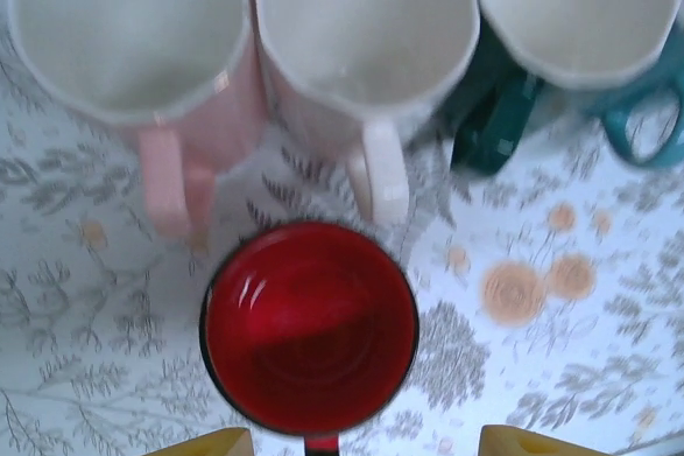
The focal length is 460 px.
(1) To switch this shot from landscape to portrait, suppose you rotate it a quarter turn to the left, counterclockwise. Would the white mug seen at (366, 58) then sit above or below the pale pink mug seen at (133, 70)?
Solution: above
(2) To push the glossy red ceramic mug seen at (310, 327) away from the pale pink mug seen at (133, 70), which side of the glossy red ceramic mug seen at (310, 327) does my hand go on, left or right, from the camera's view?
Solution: left
